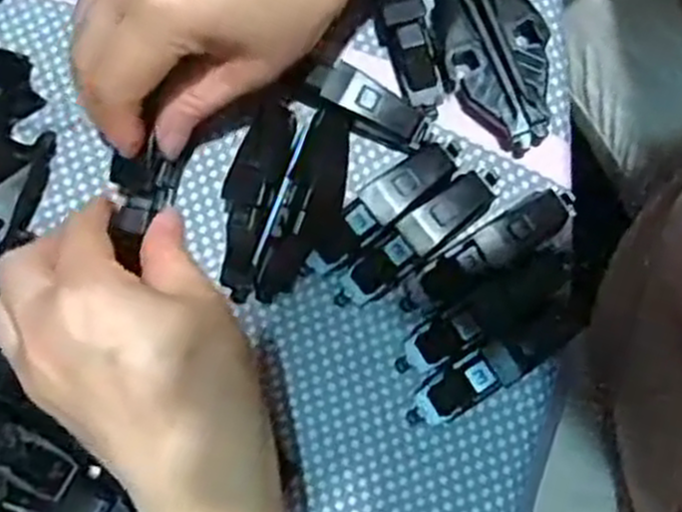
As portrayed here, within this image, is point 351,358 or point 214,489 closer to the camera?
point 214,489

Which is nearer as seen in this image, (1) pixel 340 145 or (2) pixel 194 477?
(2) pixel 194 477

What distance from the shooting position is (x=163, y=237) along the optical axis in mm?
325

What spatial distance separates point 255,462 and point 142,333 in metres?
0.059

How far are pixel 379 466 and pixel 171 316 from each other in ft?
0.346

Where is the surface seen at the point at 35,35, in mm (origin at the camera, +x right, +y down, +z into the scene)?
(-134, -98, 356)

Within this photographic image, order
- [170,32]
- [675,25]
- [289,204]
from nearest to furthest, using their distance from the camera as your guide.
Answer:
1. [170,32]
2. [289,204]
3. [675,25]

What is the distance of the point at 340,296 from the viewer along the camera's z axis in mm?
330

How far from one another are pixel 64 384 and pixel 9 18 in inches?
6.99

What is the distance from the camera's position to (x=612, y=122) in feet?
1.627

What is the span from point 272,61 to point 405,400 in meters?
0.145

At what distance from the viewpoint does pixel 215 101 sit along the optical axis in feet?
0.995

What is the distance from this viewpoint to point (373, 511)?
32.4cm

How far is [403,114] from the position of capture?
321 mm

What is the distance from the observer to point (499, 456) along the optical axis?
0.321 m

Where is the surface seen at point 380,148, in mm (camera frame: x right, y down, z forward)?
(17, -46, 335)

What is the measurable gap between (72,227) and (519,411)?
187 mm

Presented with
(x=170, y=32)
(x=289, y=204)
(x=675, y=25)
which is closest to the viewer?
(x=170, y=32)

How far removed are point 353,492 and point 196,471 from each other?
0.260ft

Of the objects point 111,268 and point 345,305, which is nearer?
point 111,268

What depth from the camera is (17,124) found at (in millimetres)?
348

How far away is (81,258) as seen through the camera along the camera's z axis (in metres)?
0.284

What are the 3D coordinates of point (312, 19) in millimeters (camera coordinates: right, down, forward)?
(-10, -86, 281)
